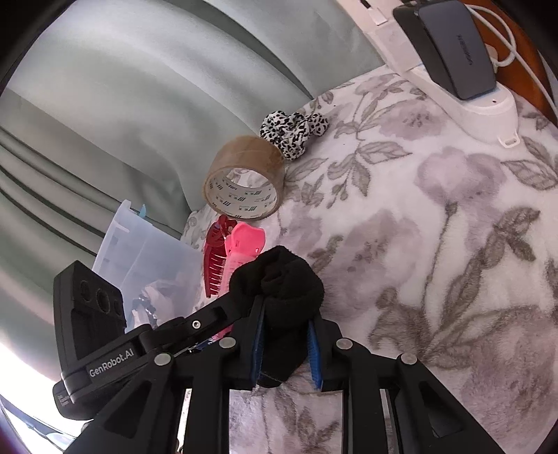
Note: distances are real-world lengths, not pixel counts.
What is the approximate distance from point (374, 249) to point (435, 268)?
0.040 meters

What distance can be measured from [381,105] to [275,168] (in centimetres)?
13.2

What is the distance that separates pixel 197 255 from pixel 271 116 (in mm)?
243

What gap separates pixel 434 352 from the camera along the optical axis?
6.8 cm

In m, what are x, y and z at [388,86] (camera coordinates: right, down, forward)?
(0.118, -0.177, 0.169)

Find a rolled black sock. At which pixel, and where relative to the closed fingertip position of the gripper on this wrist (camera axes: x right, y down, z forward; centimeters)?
(279, 279), offset (-0.3, -1.7, -1.4)

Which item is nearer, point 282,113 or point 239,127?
point 282,113

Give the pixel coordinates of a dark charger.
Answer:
(450,45)

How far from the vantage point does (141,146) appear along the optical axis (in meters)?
0.328

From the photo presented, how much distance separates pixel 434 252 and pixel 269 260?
95mm

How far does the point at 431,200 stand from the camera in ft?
0.328

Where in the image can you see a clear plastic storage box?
(146, 251)

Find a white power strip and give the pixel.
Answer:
[477,119]

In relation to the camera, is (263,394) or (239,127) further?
(239,127)

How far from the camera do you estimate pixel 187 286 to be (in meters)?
0.310

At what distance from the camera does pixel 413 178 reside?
114mm

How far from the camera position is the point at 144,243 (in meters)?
0.271

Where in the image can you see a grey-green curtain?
(122,105)

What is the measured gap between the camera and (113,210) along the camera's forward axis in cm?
40.7

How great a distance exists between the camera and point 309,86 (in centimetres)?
24.3

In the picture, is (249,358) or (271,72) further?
(271,72)

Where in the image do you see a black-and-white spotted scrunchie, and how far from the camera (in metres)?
(293, 133), 0.207 metres

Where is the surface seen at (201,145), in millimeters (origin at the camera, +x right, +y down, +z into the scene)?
(-154, -187, 351)
